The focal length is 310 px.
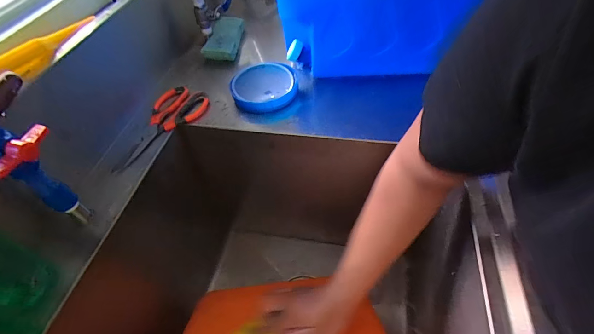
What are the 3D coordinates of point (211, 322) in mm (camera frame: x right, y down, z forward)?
(-134, 244, 482)

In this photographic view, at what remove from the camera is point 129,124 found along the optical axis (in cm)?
49.8

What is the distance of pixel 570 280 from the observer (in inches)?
10.87

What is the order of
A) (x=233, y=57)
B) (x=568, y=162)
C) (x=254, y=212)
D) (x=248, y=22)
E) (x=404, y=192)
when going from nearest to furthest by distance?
(x=568, y=162) → (x=404, y=192) → (x=233, y=57) → (x=254, y=212) → (x=248, y=22)

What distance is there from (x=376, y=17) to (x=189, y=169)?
424 mm

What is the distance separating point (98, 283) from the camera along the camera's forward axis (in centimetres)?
57.8

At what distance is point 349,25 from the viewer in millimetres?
483

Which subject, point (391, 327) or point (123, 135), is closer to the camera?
point (123, 135)

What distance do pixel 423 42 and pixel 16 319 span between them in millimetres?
655

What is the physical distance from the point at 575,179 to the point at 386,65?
34.3cm

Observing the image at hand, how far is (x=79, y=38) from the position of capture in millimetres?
433

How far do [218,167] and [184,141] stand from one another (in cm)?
9.1

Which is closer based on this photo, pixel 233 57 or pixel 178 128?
pixel 178 128

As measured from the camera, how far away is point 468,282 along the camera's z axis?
14.38 inches

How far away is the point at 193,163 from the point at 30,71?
0.872 feet

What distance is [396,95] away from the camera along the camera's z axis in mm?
535

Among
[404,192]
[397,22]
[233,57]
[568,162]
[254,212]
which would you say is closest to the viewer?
[568,162]

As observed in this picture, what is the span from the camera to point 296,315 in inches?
16.67

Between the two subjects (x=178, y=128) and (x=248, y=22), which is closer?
(x=178, y=128)

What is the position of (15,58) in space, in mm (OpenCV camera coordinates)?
(-362, -139, 396)

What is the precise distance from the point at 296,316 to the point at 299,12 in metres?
0.473

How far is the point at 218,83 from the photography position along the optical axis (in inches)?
30.15

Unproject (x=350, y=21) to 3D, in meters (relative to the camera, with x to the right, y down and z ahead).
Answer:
(0.083, -0.227, 0.479)
